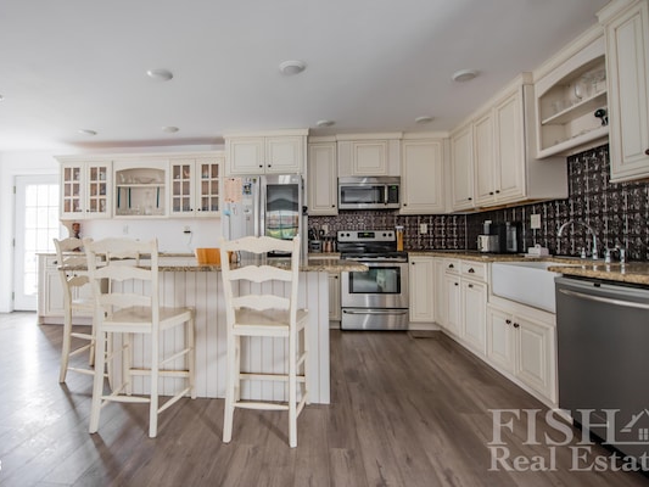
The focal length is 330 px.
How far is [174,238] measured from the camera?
4481 millimetres

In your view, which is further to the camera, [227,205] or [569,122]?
[227,205]

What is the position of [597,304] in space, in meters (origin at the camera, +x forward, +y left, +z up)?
(1.69, -1.30, -0.30)

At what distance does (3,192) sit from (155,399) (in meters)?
5.20

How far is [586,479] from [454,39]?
2.52 m

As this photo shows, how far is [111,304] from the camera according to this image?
1.74 metres

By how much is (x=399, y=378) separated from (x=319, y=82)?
98.0 inches

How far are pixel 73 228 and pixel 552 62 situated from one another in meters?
5.66

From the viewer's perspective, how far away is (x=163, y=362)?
5.77 feet

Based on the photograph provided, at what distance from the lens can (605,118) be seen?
2325 mm

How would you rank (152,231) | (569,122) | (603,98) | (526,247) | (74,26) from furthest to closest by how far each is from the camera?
1. (152,231)
2. (526,247)
3. (569,122)
4. (603,98)
5. (74,26)

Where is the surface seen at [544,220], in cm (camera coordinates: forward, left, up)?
(315, -199, 20)

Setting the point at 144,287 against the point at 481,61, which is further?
the point at 481,61

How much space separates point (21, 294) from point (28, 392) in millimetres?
3563

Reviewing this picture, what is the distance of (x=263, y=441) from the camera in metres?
1.66

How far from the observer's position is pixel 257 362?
6.81 feet

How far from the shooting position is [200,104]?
3118mm

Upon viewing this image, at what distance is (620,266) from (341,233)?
2.84 metres

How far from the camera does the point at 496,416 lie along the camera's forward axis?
202cm

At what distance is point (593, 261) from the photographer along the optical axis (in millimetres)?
2231

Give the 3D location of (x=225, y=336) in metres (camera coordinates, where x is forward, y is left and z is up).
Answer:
(2.12, 0.67, -0.62)

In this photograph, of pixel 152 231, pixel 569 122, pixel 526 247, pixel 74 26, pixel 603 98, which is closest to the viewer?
pixel 74 26
